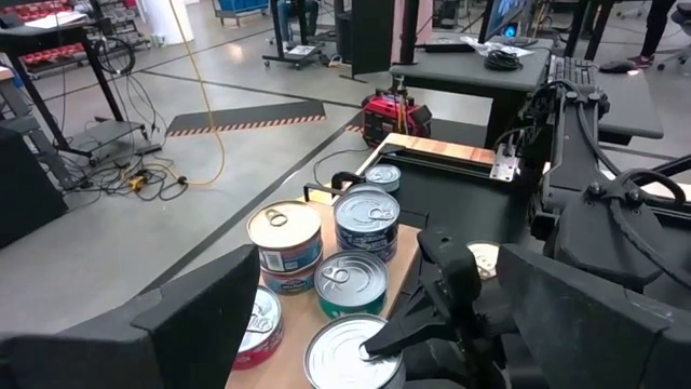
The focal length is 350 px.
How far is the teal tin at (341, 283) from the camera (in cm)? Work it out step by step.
Actual span ≈ 8.4 cm
Endpoints: (314, 287), (387, 279)
Apparent span = sqrt((387 - 314)^2 + (287 - 279)^2) = 73 px
Depth = focal length * actual span / apparent span = 350 * 8.4 / 73 = 40.3 cm
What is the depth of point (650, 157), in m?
2.431
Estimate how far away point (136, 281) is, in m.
1.816
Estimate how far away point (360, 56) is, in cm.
377.4
